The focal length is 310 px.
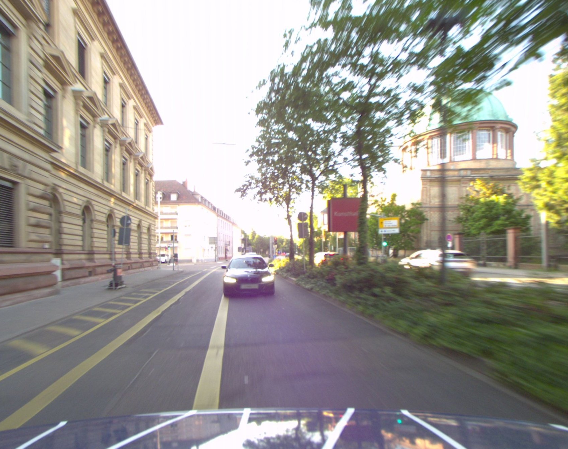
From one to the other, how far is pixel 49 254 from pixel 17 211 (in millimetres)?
2021

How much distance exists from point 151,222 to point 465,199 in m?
34.2

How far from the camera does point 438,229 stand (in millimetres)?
36795

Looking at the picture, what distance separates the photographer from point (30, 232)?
9596mm

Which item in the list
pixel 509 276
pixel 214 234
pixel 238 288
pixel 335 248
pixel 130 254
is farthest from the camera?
pixel 214 234

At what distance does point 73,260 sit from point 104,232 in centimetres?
447

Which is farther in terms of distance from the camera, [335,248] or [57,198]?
[335,248]

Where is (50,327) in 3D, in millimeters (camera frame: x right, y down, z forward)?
(-5907, 2577, 6850)

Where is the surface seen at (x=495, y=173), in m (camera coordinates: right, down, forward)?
(22.83, -5.31, 37.74)

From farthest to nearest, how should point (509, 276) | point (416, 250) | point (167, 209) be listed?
point (167, 209)
point (416, 250)
point (509, 276)

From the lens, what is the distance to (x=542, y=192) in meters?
21.4

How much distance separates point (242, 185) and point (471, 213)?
24.2m

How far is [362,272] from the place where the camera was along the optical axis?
897cm

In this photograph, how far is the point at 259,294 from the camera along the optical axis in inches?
469

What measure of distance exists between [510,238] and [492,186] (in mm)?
9551

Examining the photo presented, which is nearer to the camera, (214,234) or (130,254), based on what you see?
(130,254)

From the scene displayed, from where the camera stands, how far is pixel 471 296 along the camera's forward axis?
637 cm

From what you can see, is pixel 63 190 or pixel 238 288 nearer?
pixel 238 288

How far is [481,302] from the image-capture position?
238 inches

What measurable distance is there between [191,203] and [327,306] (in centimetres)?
5194

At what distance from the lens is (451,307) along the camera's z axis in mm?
5895

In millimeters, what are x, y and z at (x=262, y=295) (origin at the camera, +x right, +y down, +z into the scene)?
(-880, 2755, 11565)

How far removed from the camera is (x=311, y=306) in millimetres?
9175
